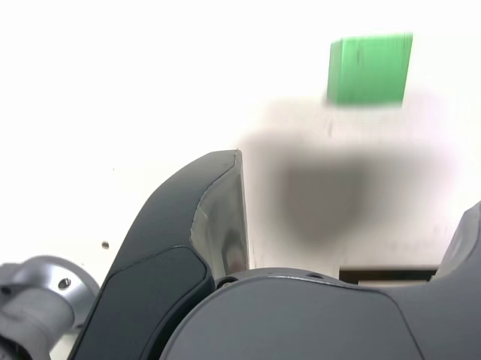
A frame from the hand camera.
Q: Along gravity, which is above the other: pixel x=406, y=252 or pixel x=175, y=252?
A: pixel x=175, y=252
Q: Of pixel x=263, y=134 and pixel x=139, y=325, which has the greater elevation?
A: pixel x=139, y=325
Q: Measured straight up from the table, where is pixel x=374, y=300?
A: 7.5in
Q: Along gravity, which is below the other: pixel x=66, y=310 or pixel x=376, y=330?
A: pixel x=66, y=310
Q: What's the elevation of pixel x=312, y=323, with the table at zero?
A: 7.7in
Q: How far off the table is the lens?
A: 9.2in
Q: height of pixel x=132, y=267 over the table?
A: 7.1in
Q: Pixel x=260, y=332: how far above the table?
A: 7.7in
